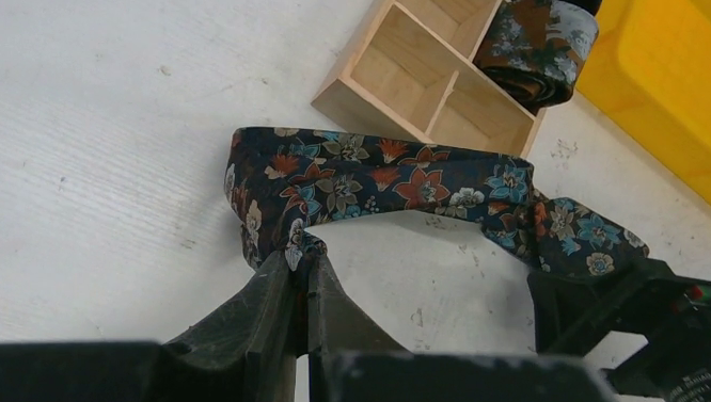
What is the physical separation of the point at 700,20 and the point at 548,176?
0.338m

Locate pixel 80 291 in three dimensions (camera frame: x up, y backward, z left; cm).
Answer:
(-5.6, -26.9, 16.9)

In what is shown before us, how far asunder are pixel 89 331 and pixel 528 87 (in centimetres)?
34.5

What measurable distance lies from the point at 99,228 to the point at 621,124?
1.637ft

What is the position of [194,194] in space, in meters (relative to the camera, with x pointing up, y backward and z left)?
(0.004, -0.308, 0.110)

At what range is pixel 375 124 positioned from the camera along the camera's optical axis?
0.337 meters

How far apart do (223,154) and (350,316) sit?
0.253 m

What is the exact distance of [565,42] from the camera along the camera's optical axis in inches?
13.74

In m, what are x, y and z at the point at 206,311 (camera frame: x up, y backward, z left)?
(-0.074, -0.301, 0.100)

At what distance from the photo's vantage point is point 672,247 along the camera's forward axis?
521mm

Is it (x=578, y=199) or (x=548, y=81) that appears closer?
(x=548, y=81)

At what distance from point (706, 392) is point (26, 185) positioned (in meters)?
0.408

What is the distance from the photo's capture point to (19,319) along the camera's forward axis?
25.3 centimetres

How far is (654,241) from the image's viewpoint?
0.510 meters

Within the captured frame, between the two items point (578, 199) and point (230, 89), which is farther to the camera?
point (578, 199)

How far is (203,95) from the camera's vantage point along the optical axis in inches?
12.59

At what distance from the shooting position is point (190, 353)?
0.068 m

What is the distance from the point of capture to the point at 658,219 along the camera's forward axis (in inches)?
20.36

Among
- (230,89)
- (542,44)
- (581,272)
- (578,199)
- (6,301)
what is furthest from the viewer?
(578,199)

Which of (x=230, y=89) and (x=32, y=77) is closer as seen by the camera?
(x=32, y=77)

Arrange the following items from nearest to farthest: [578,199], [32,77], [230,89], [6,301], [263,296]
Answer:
1. [263,296]
2. [6,301]
3. [32,77]
4. [230,89]
5. [578,199]

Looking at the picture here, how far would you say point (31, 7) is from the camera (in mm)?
278

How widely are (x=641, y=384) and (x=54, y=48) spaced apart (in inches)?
16.92
